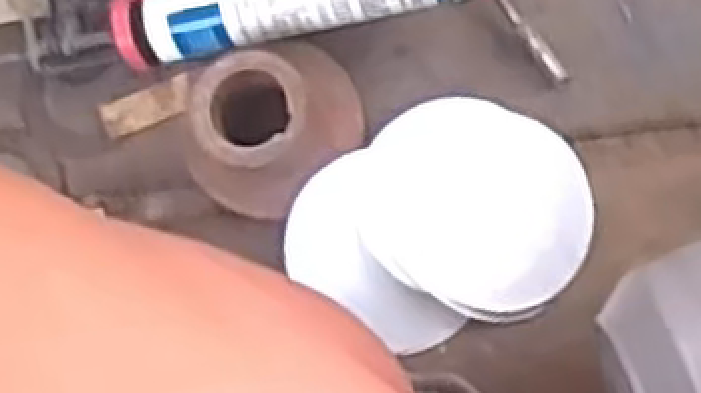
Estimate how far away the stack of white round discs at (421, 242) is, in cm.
85.3
